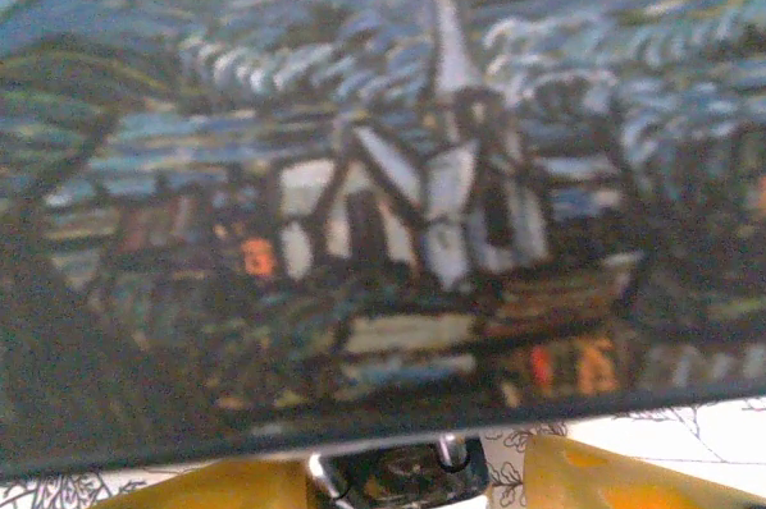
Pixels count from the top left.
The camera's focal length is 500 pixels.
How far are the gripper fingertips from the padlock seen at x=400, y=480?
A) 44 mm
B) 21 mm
B
